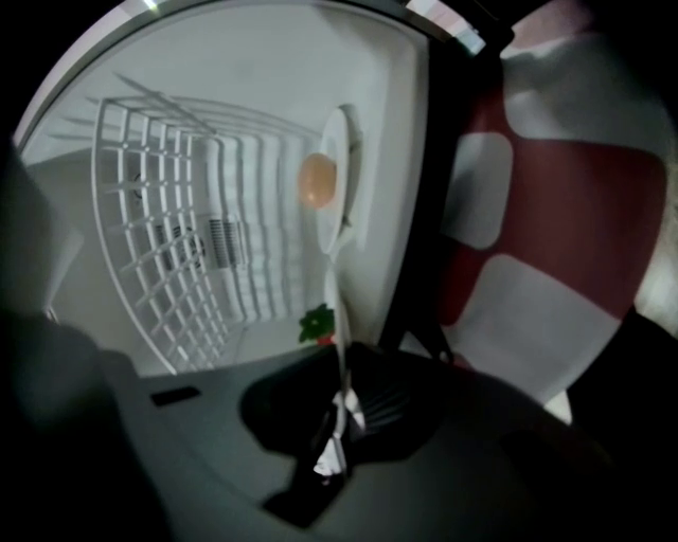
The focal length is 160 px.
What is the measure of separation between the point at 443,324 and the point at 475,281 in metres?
0.045

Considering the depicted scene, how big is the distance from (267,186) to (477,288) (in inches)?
11.02

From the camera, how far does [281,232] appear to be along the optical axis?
0.843 ft

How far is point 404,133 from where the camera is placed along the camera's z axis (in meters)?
0.074

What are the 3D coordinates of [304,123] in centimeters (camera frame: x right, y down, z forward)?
(-4.6, -17.7, 15.3)

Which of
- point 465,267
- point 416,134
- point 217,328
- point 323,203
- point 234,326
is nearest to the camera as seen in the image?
point 416,134

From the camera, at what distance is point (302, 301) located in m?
0.328

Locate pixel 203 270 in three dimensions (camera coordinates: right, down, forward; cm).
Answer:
(-22.0, 0.4, 20.7)

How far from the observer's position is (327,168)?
0.140 meters

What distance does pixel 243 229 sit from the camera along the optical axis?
23.5 centimetres

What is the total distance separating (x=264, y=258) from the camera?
26.8 cm

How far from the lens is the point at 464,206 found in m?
0.089

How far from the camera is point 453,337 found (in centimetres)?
10.1

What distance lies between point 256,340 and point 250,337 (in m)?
0.016

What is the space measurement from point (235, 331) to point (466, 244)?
38.1cm

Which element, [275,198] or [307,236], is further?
[307,236]

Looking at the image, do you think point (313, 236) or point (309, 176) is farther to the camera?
point (313, 236)

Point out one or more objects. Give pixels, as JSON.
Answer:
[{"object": "white wire rack", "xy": [160, 245]}, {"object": "plate", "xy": [339, 202]}]
